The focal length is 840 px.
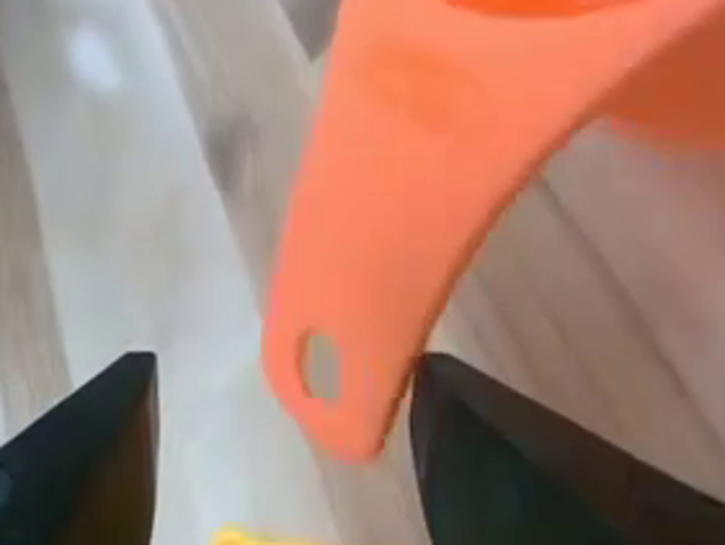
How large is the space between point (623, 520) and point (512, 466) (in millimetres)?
14

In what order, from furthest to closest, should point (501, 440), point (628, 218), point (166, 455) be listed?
point (166, 455) > point (628, 218) > point (501, 440)

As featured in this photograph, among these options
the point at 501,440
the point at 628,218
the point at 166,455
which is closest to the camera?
the point at 501,440

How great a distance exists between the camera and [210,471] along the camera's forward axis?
216mm

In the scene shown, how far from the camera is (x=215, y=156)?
0.240 m

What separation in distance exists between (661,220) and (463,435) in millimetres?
80

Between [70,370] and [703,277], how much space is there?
0.639 ft

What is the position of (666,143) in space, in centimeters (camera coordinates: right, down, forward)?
(5.1, -2.2, 15.6)

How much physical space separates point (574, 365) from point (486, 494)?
78 millimetres

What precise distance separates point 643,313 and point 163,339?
0.136 meters

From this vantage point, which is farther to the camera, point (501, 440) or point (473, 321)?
point (473, 321)

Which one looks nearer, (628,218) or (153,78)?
(628,218)

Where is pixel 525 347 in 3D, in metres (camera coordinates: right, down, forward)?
(0.029, 0.014, 0.167)

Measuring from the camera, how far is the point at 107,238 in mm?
269

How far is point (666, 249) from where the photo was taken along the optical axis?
15.4 centimetres

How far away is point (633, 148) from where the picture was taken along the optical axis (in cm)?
16.1

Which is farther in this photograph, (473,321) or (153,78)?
(153,78)

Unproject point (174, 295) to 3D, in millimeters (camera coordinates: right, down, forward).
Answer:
(-55, 7, 240)

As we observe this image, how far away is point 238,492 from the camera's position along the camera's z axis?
20.8 cm

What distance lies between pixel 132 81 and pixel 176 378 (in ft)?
0.359

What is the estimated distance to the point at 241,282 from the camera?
222mm

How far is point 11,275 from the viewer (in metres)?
0.308

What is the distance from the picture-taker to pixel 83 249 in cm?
27.8
